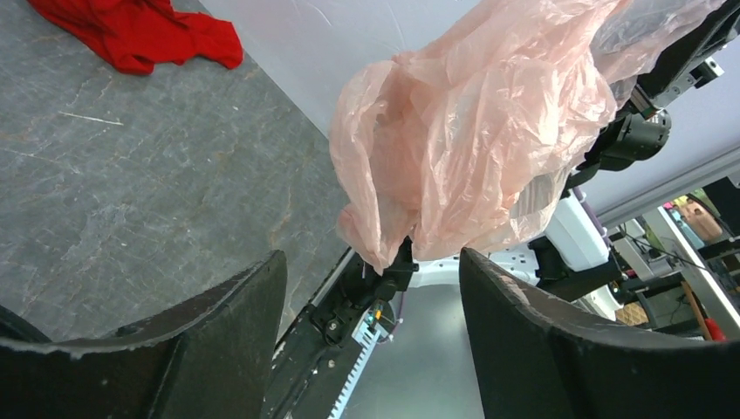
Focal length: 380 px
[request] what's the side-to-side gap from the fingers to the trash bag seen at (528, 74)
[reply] right by 64 millimetres
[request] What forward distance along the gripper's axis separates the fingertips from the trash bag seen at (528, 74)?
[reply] roughly 59 millimetres
